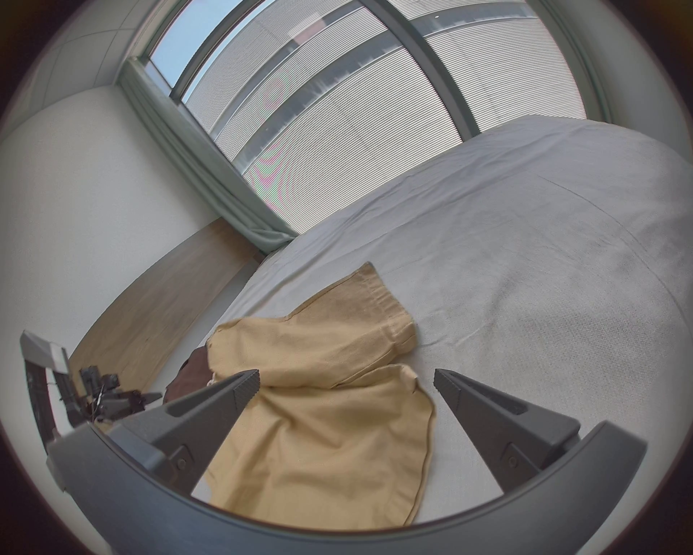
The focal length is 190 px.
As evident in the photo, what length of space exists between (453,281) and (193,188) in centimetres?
166.7

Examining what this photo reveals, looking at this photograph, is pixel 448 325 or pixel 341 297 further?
pixel 341 297

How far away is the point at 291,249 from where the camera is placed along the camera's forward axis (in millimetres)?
1031

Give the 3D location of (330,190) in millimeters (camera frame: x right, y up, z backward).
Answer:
(-98, 564, -1146)

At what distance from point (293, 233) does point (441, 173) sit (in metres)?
1.005

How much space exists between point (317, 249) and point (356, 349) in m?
0.554

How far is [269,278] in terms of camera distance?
0.817 m

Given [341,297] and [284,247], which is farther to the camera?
[284,247]

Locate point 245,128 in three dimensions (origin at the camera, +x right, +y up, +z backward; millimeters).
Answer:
(-666, 996, -948)

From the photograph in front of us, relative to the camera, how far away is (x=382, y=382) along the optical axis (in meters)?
0.149

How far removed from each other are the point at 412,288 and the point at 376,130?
107.7 cm

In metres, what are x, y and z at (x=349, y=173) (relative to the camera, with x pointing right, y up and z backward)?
(0.027, 0.646, -1.069)

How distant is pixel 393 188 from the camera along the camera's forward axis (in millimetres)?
737

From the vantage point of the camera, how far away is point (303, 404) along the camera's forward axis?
17.8 centimetres

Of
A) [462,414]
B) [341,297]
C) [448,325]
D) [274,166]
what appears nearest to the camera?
[462,414]

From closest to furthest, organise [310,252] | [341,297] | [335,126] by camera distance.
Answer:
[341,297] < [310,252] < [335,126]

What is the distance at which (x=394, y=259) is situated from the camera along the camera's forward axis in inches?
13.06

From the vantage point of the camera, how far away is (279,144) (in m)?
0.988

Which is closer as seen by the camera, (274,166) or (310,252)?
(310,252)

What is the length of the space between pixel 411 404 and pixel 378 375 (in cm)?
3.9

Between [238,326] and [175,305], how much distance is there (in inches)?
28.89

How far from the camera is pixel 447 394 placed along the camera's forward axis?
74 millimetres

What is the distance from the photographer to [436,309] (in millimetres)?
197
